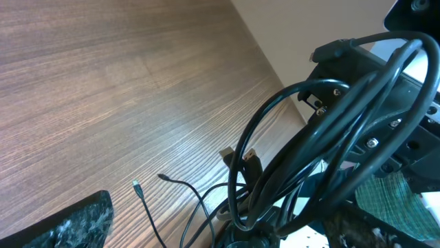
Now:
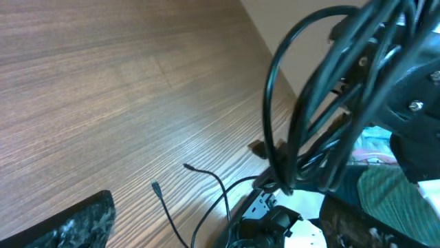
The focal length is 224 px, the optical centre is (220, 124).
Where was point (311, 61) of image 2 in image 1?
[301, 57]
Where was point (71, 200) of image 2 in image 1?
[56, 211]
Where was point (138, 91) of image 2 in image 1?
[125, 93]
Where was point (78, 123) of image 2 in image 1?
[62, 130]
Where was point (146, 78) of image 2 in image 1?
[132, 80]
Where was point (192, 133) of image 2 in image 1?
[183, 134]
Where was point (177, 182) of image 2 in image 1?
[167, 188]
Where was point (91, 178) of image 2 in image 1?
[77, 187]
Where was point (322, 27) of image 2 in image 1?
[311, 23]
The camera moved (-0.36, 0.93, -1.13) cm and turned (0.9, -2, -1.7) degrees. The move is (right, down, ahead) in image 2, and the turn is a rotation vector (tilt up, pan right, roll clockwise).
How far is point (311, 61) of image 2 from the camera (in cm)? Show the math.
Match in image 1: (301, 57)
Lens distortion: small
Corrected for the turn = (301, 57) rotated by (-0.9, 2, 1.7) degrees = (311, 63)
Shift in y = 63 - 61 = 2 px, too small to triangulate
Depth ≈ 78.3 cm
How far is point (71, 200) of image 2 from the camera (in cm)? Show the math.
Match in image 1: (56, 211)
Lens distortion: small
Corrected for the turn = (56, 211) rotated by (-0.9, 2, 1.7) degrees = (64, 208)
Shift in y = 208 - 200 = 8 px, too small to triangulate
Depth ≈ 37.2 cm
